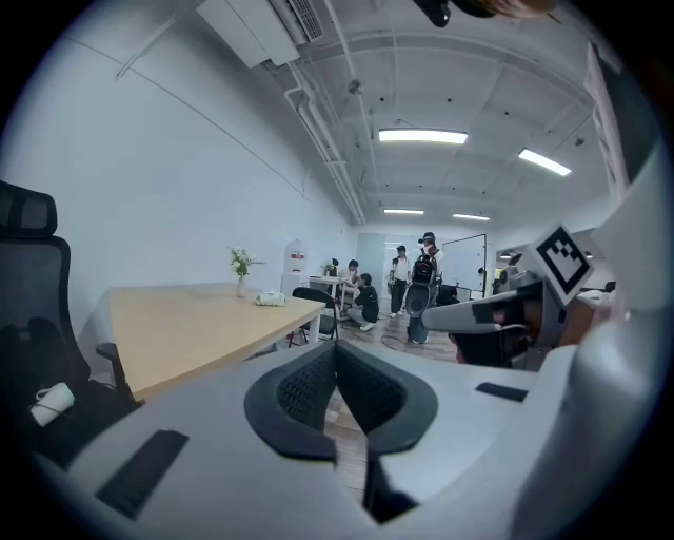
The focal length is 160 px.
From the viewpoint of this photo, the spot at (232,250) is 79 centimeters away.
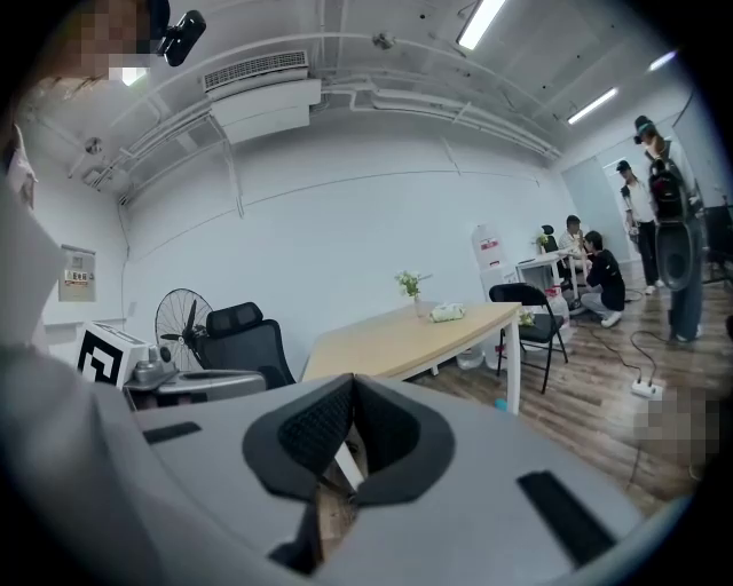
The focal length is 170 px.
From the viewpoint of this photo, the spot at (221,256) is 130 centimeters away.
